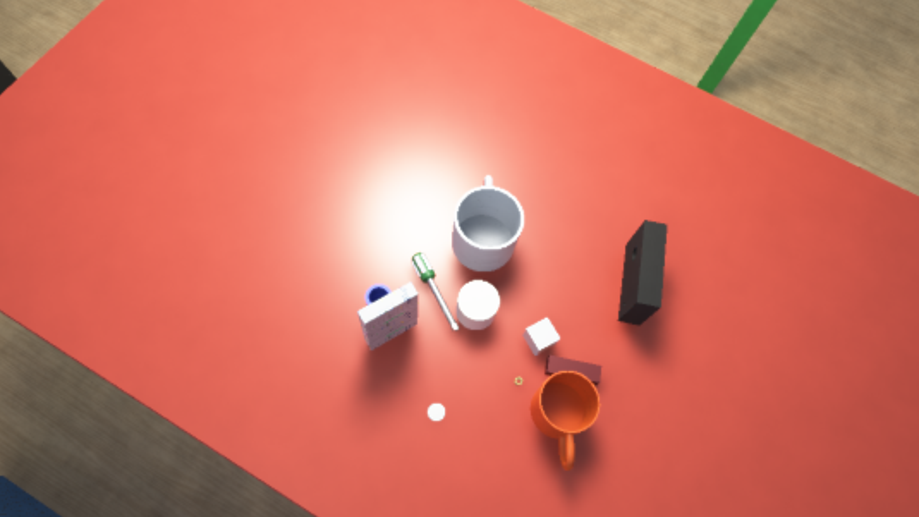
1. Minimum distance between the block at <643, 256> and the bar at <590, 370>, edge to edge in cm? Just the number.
7.4
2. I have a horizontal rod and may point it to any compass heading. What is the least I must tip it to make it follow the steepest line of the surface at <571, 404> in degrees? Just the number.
1
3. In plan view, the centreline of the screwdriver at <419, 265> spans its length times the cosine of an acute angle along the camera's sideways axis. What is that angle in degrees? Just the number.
63
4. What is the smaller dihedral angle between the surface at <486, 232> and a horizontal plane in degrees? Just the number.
0
